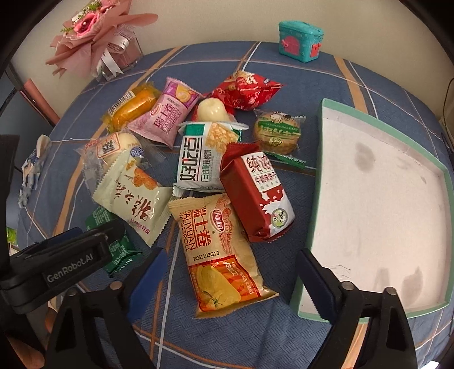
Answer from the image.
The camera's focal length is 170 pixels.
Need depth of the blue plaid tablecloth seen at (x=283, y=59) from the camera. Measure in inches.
10.1 in.
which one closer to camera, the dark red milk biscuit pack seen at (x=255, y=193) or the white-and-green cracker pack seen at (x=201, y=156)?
The dark red milk biscuit pack.
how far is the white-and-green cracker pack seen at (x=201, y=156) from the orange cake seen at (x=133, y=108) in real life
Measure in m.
0.152 m.
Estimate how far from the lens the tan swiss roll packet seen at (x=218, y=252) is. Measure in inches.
4.6 in.
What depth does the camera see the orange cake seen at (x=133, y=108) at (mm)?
196 mm.
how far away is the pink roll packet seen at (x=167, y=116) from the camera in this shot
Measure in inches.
7.2 in.
